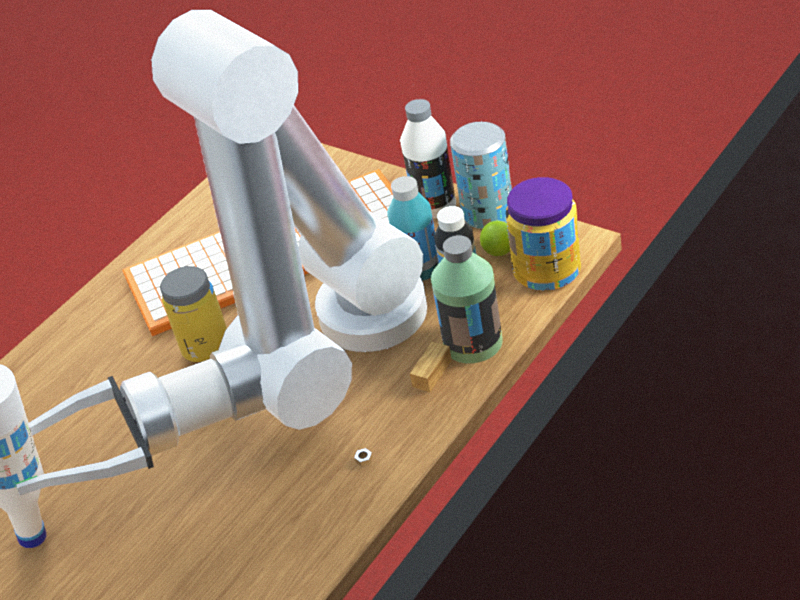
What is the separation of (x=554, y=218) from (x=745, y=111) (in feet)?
6.222

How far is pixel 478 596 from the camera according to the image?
31.72 inches

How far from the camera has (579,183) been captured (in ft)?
10.365

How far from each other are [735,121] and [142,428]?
87.85 inches

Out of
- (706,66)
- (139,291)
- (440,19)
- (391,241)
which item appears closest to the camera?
(391,241)

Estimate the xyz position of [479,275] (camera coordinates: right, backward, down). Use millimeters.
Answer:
(85, -1460, -26)

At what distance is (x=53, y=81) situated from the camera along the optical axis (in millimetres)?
3856

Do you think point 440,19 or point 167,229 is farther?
point 440,19

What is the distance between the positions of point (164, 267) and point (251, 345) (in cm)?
34.7

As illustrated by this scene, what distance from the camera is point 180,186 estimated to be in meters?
3.391

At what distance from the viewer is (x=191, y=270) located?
155.2cm

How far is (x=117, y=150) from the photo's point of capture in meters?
3.551

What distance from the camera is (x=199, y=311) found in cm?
153.7

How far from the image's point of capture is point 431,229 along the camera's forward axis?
5.265 ft

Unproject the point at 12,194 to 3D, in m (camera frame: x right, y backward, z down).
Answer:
(-0.987, -3.477, -0.269)

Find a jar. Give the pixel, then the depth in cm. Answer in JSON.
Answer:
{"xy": [193, 312], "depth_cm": 153.4}

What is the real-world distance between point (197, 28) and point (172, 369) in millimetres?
463

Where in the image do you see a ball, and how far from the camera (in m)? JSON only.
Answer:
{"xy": [495, 238], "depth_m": 1.622}

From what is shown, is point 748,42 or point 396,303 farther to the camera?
point 748,42
